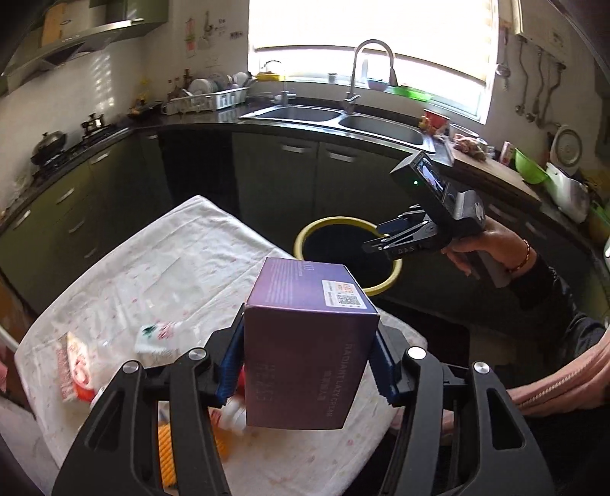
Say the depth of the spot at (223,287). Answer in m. Its depth is about 0.36 metres.
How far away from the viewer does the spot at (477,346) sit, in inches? Close to 36 inches.
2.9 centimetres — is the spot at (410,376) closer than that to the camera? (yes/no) No.
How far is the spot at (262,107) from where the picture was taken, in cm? Roughly 110 centimetres from the viewpoint.
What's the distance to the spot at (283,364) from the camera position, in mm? That's 92 millimetres.
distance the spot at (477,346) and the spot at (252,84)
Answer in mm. Around 1989 millimetres, point to point.
